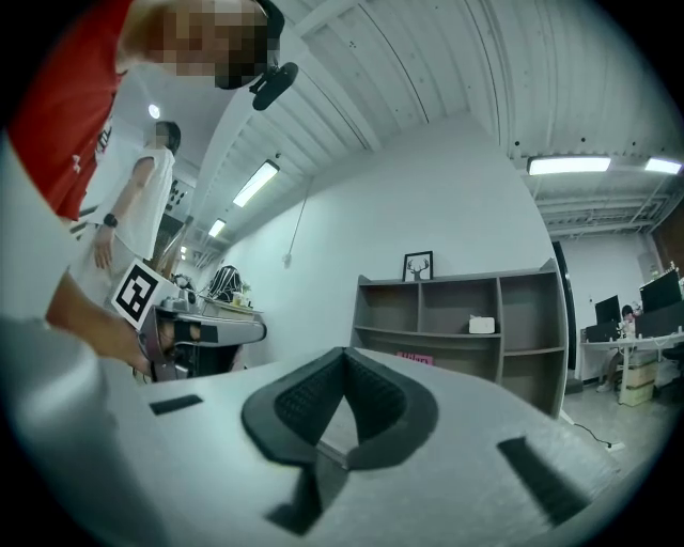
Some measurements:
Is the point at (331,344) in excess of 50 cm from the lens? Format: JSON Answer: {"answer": true}
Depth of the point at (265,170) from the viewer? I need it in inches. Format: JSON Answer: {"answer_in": 65.0}
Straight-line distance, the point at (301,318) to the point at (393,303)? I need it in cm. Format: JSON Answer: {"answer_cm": 75.0}
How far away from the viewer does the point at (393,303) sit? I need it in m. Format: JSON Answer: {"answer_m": 0.809}
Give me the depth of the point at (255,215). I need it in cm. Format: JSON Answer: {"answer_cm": 321.5}
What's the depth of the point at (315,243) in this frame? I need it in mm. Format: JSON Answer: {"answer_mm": 1465}
